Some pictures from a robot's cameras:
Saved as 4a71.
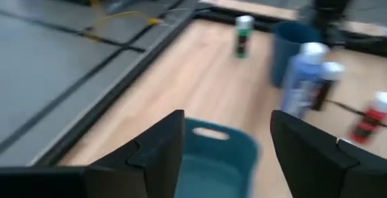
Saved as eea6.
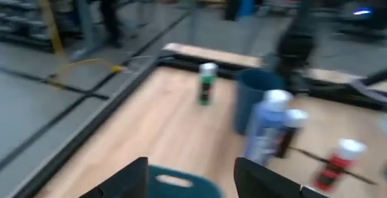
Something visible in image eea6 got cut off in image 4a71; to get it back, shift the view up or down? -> up
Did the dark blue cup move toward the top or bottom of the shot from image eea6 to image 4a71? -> top
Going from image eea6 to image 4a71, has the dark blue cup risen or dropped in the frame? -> risen
